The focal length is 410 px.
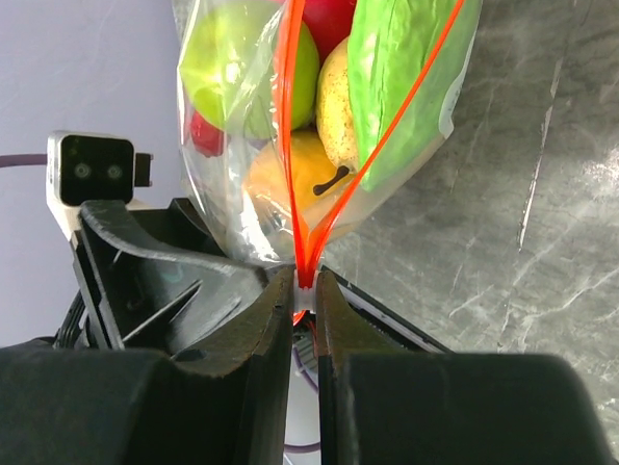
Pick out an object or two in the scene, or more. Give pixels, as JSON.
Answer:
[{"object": "zipper", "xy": [287, 138]}]

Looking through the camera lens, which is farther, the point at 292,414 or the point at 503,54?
the point at 292,414

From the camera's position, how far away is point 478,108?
0.233 meters

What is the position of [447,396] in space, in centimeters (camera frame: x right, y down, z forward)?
(1.1, 1.3, 3.1)

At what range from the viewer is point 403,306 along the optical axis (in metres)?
0.347

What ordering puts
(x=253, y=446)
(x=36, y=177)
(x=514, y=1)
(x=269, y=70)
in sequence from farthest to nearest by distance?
(x=36, y=177), (x=514, y=1), (x=269, y=70), (x=253, y=446)

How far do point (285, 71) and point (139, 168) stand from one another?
0.134 meters

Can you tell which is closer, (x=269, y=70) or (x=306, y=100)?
(x=269, y=70)

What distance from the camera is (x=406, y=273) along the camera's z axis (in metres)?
0.330

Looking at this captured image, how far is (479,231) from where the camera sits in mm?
260

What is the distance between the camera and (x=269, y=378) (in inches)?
3.48

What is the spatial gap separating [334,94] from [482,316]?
0.609 ft

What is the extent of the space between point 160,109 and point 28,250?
0.878 ft

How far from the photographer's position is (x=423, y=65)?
0.151m

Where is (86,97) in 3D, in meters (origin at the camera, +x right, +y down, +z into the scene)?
(-0.295, -0.179, 0.544)

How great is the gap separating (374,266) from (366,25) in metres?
0.239

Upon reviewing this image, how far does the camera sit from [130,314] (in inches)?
7.50

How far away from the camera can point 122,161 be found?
0.822 feet
